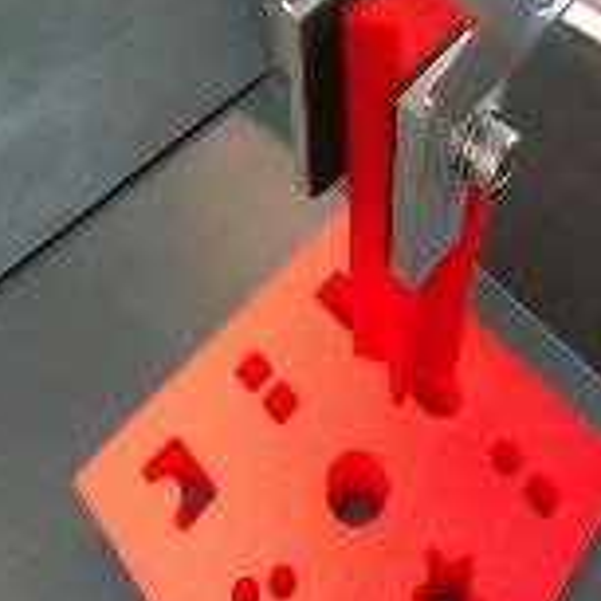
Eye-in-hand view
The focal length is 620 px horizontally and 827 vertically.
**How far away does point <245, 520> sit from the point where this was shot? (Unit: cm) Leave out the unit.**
34.0

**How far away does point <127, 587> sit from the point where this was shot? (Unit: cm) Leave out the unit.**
38.0

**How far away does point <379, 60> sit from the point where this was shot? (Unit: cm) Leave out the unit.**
13.5

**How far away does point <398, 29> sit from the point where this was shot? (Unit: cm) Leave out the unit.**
12.8

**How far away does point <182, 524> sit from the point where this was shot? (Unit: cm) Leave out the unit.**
35.3

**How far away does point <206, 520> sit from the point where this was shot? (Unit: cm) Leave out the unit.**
34.2

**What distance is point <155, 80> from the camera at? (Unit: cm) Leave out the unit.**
55.6

